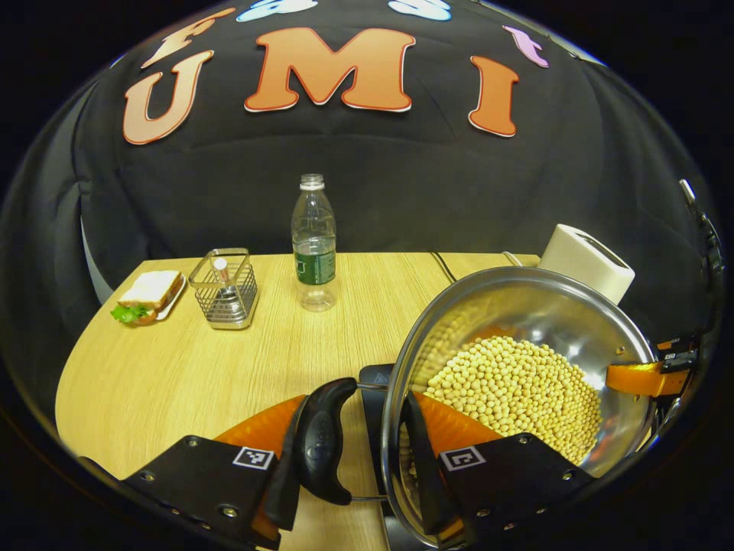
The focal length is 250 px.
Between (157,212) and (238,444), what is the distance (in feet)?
2.360

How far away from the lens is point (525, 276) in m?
0.195

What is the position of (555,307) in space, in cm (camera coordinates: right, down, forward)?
(19.9, 3.6, 19.9)

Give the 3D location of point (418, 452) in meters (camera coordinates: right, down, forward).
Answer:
(0.023, 0.082, 0.074)

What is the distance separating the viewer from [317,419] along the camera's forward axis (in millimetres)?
100

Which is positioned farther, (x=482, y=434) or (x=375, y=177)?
(x=375, y=177)

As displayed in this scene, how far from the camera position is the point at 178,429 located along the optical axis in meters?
0.192

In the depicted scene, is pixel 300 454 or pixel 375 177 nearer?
pixel 300 454

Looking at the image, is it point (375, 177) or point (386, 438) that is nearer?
point (386, 438)

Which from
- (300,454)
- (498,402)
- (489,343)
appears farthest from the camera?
(489,343)

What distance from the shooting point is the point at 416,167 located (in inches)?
20.77

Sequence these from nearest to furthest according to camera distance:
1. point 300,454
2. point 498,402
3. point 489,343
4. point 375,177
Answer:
point 300,454
point 498,402
point 489,343
point 375,177

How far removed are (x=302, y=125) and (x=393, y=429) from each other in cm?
59.1

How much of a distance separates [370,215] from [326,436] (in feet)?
1.897

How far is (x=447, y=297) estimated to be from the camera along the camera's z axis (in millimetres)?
173

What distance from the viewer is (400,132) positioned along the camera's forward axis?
46.3cm

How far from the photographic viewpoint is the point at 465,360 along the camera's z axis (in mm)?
192

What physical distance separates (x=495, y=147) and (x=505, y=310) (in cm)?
53.3

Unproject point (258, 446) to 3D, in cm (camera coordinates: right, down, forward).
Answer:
(-4.5, 8.3, 7.2)

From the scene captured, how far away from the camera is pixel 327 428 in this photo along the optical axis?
9.7 cm

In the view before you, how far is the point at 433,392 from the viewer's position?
0.168 metres

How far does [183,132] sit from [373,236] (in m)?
0.593

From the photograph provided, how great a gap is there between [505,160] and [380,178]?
0.353 meters
